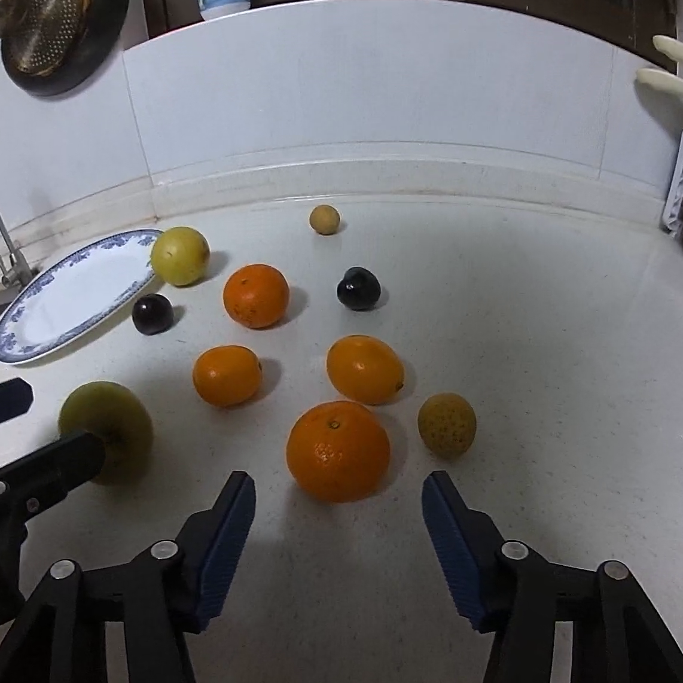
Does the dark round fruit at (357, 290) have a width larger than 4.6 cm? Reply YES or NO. NO.
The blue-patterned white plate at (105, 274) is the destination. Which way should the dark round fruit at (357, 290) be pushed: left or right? left
